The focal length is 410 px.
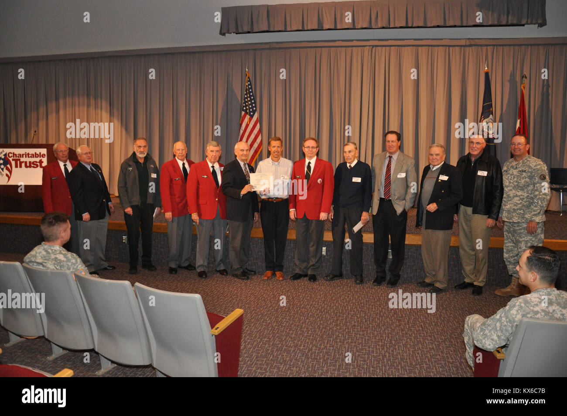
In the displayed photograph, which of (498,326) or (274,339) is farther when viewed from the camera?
(274,339)

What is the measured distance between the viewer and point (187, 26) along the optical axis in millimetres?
9336

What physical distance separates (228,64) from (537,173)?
22.6 feet

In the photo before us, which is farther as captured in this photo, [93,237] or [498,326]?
[93,237]

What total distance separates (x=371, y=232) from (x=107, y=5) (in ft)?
27.8

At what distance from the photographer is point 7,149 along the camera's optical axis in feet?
23.6

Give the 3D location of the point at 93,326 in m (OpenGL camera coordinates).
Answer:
(-1.26, -0.78, -2.71)

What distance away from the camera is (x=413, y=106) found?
8.46 meters

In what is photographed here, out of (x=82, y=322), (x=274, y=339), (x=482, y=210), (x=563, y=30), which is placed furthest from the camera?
(x=563, y=30)

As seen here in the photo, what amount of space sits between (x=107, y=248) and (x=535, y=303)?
18.9 ft

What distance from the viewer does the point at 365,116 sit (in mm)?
8711

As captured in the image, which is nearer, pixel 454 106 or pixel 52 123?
pixel 454 106

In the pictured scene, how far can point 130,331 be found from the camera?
246 cm

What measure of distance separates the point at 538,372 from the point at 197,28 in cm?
938

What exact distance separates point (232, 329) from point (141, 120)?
8633 millimetres

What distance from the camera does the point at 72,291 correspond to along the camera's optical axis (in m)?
2.61

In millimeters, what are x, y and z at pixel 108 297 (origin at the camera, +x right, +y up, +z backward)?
(-1026, -528, -2402)

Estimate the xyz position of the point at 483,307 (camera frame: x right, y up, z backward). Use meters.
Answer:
(2.09, -1.04, -4.29)

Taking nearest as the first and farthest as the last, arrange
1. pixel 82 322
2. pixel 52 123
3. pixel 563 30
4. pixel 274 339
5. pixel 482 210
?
pixel 82 322 → pixel 274 339 → pixel 482 210 → pixel 563 30 → pixel 52 123

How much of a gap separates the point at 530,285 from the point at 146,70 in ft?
31.4

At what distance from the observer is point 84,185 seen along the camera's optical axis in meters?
5.16

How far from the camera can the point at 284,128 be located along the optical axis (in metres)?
9.17

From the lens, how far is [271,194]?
16.7 ft
